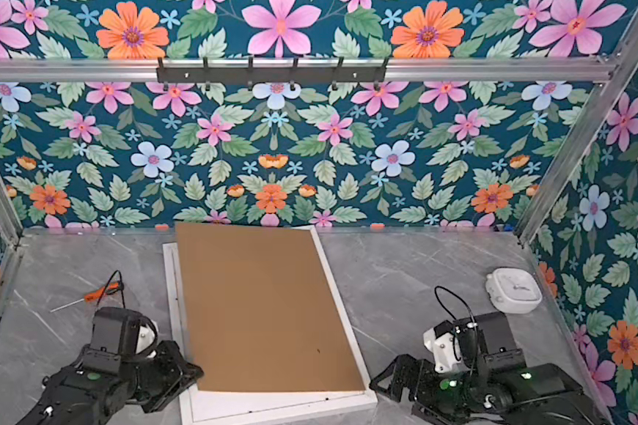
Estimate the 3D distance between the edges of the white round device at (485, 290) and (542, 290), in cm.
11.6
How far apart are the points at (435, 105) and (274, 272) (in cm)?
44.9
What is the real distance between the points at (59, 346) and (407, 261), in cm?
74.2
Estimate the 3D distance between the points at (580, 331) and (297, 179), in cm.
65.1
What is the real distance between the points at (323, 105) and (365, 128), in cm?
10.4
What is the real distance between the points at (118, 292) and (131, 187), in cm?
23.7
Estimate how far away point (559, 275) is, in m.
1.147
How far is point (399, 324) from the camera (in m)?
1.085
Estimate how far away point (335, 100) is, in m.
1.017
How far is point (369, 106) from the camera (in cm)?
101.9
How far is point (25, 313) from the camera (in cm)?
108.9
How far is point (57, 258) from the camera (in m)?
1.181
